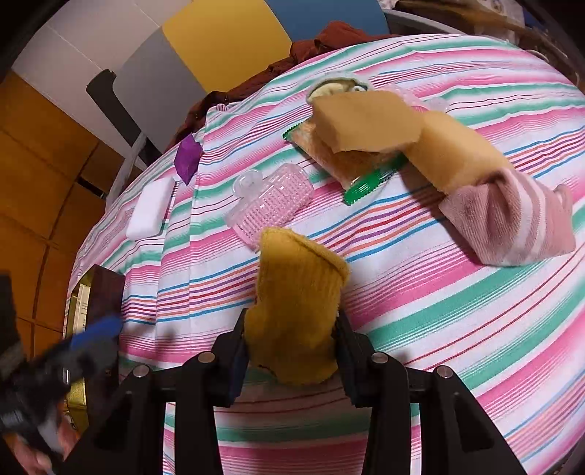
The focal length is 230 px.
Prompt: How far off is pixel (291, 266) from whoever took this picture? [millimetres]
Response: about 90 millimeters

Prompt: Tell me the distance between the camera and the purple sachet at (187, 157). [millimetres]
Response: about 238 millimeters

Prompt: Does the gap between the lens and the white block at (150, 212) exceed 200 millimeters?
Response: yes

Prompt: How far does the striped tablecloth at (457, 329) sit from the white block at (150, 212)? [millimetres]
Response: about 331 millimeters

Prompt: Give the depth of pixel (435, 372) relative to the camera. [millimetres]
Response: about 64 millimeters

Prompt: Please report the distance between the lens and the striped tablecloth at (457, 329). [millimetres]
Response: about 94 millimeters

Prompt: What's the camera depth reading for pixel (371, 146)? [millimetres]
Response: about 107 millimeters

